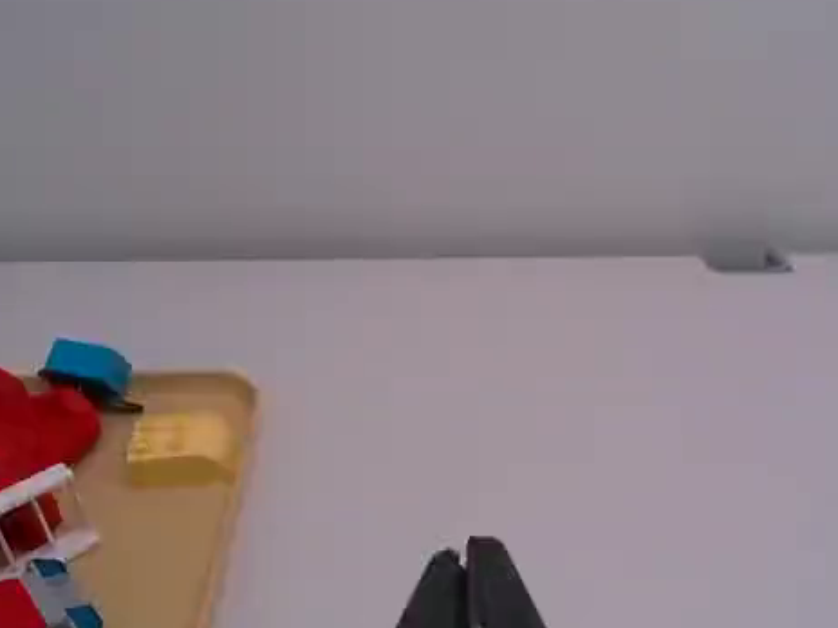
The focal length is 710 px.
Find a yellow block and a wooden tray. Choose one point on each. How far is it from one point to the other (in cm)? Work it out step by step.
Yellow block: at (174, 446), depth ≈ 35.3 cm
Wooden tray: at (154, 567), depth ≈ 31.4 cm
Difference across the image ≈ 4.8 cm
Depth difference = 35.3 − 31.4 = 3.9 cm
Straight-line distance = √(difference across the image² + depth difference²) = √(4.8² + 3.9²) = 6.2 cm
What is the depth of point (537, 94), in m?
0.533
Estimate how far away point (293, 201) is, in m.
0.568
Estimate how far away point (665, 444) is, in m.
0.389
